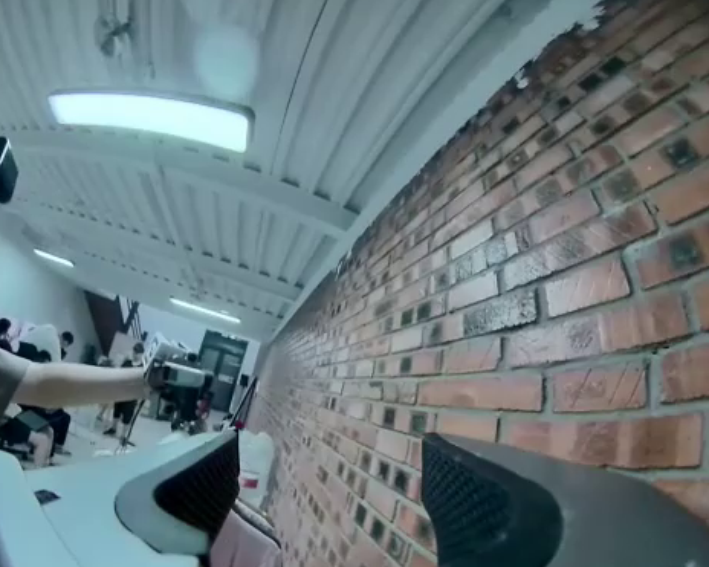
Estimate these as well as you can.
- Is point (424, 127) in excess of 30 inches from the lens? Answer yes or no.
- Yes
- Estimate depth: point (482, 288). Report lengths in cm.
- Depth: 40.1 centimetres.
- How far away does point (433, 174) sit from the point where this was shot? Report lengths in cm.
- Roughly 72.1 centimetres from the viewpoint.
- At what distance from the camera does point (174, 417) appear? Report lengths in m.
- It's roughly 0.279 metres from the lens.
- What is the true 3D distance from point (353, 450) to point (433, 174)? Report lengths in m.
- 0.856 metres or so.
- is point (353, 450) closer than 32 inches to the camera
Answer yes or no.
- Yes
